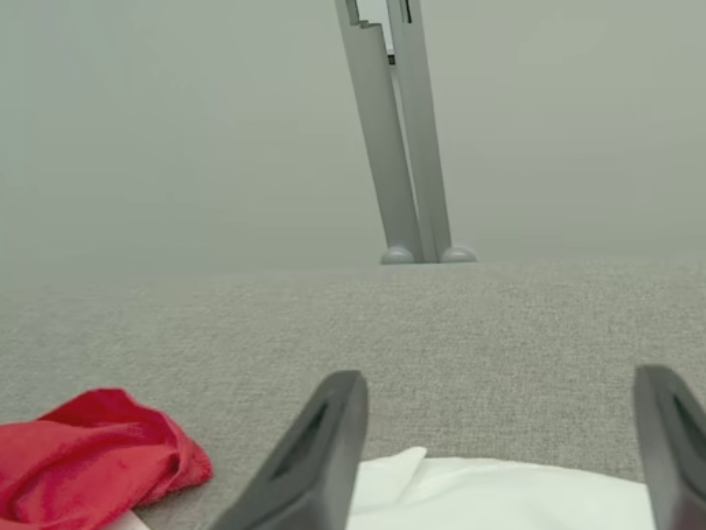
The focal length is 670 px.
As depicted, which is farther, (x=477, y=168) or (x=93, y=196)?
(x=93, y=196)

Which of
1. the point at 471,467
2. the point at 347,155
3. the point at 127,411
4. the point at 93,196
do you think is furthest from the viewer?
the point at 93,196

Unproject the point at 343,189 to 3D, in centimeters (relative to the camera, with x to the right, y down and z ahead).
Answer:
(-0.7, -7.9, 74.5)

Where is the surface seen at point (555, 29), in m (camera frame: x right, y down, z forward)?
(0.179, -0.208, 0.596)

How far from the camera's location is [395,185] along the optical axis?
0.72 metres

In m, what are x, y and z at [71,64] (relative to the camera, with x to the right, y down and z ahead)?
(-0.283, -0.203, 0.773)

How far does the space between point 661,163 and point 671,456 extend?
0.60 m

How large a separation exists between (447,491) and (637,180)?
0.51 meters

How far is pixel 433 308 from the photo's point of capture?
0.37m

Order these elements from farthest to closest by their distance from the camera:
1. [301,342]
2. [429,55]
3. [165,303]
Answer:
[429,55] > [165,303] > [301,342]

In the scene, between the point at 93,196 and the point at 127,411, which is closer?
the point at 127,411

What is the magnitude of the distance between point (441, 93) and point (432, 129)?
0.04 metres

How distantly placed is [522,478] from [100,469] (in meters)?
0.16

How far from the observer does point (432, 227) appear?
2.391 ft

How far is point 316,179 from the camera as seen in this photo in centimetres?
75.0

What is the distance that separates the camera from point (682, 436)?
0.08 metres

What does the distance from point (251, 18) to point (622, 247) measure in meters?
0.42

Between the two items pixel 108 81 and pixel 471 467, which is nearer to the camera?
pixel 471 467

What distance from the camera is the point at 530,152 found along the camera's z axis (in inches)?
25.68

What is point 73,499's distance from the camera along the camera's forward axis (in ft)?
0.83

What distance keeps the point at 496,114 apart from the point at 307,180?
0.22 m

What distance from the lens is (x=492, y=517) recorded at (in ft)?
0.63

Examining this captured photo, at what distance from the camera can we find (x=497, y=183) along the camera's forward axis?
0.68 metres
